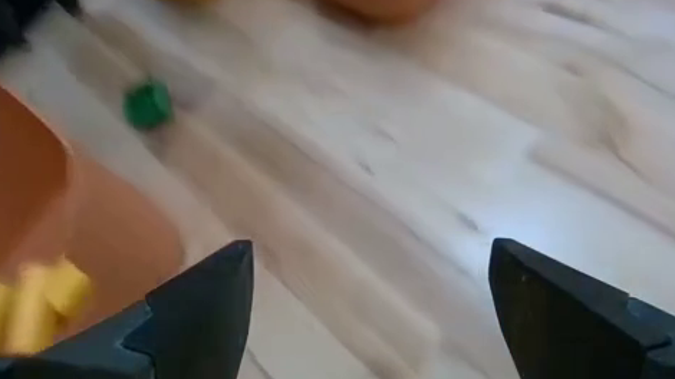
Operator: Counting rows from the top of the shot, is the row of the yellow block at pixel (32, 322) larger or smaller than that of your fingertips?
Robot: larger
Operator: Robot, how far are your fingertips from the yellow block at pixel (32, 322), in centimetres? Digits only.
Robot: 31.4
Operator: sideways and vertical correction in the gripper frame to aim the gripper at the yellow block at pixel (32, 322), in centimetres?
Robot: left by 21.6; down by 15.0
